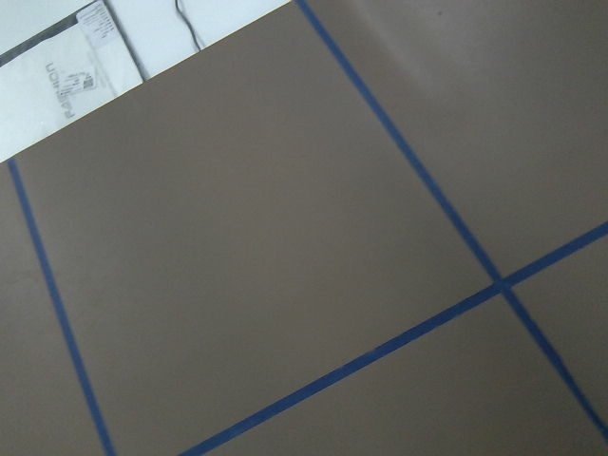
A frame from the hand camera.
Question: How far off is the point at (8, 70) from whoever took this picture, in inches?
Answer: 27.6

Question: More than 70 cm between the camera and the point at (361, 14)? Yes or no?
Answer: No.

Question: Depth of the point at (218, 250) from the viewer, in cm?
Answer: 45.2

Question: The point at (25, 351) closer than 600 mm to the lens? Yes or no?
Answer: Yes.

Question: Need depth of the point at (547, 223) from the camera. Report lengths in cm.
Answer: 40.4

